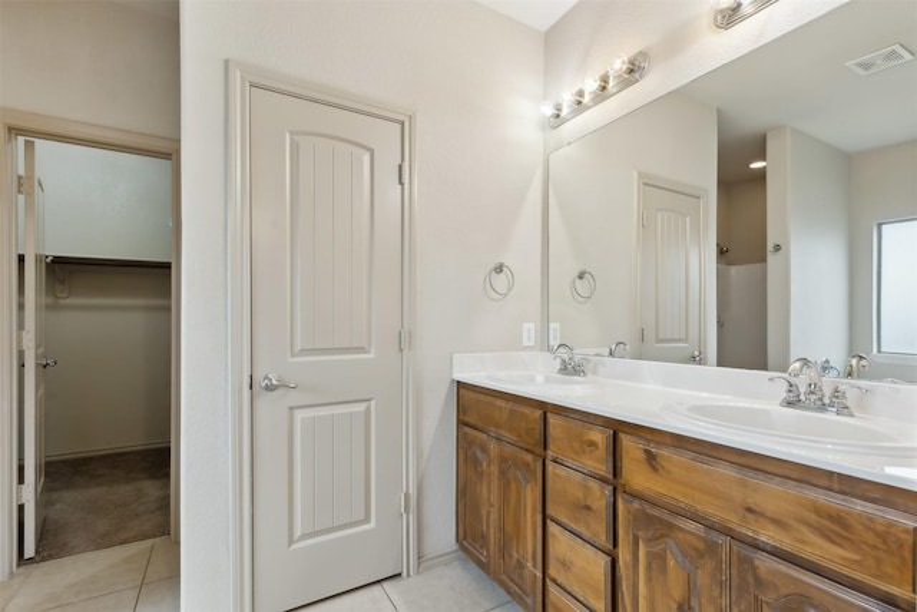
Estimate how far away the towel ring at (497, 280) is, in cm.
214.6
